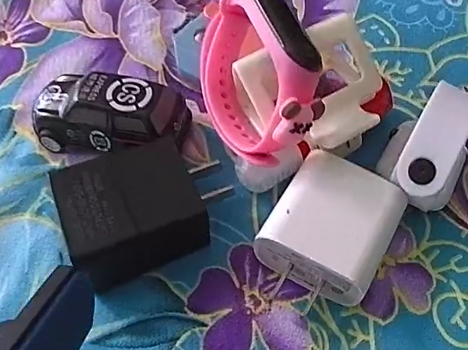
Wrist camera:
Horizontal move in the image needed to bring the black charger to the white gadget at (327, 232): right.
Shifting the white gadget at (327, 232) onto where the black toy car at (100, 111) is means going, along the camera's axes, 89 millimeters left, 42 millimeters up and 24 millimeters forward.
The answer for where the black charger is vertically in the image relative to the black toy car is down.
